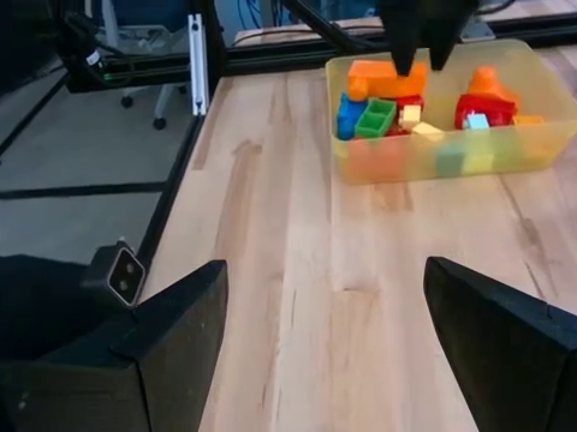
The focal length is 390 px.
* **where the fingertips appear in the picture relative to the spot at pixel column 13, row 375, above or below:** Above.
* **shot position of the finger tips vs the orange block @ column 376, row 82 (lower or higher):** Lower.
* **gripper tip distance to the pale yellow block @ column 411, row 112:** 16.1 inches.
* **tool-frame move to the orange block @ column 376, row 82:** 3.4 inches right / 1.5 inches up / 16.3 inches forward.
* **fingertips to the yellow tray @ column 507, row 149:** 14.6 inches.
